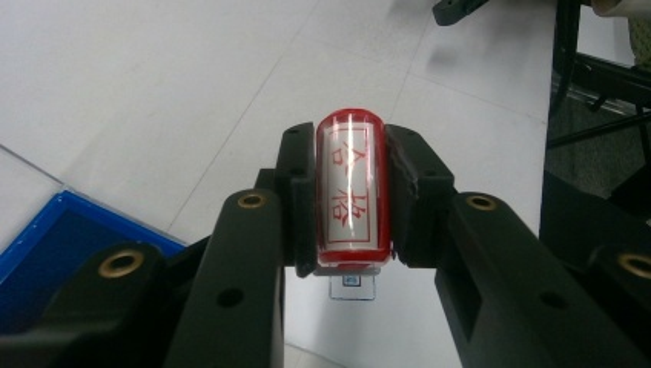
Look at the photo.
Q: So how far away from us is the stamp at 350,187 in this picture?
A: About 10.0 cm
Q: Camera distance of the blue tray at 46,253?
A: About 15.8 cm
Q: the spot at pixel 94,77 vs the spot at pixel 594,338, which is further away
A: The spot at pixel 94,77
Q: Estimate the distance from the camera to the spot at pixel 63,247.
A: About 16.0 cm
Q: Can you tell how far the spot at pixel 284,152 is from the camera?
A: About 9.6 cm
